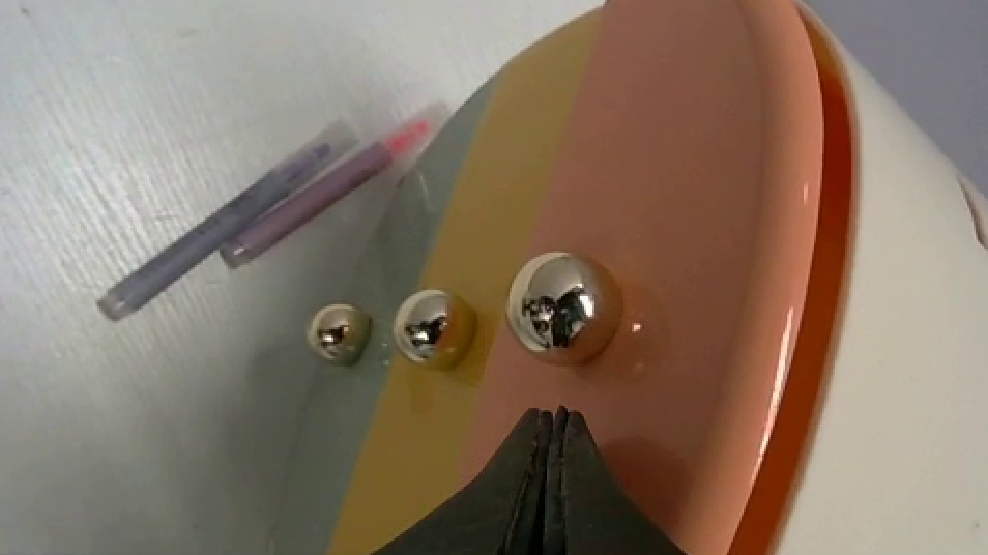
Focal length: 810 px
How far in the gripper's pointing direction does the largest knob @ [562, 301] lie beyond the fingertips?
2.2 cm

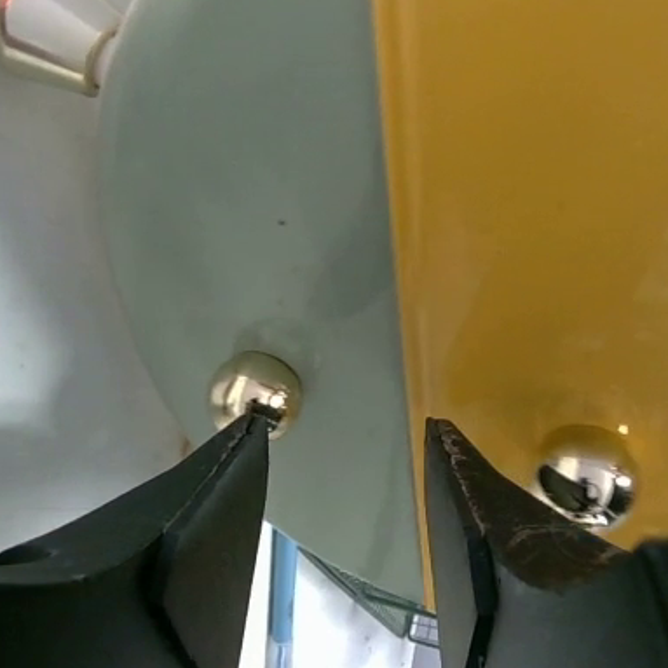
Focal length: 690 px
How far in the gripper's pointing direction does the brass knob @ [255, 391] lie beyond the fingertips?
1.3 cm

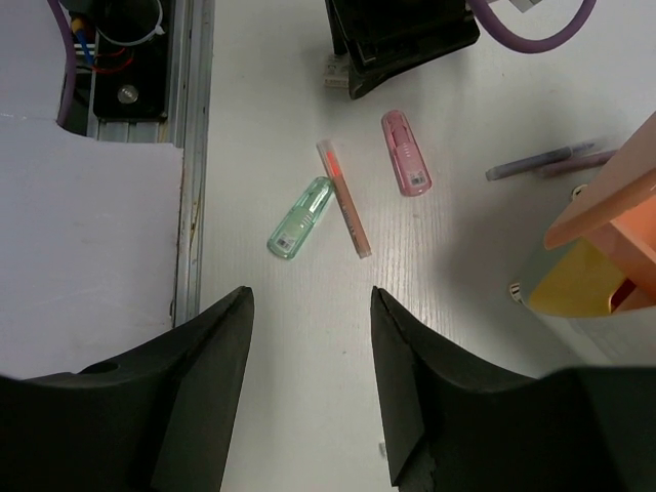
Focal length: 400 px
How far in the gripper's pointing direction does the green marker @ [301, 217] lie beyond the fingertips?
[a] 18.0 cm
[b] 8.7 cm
a

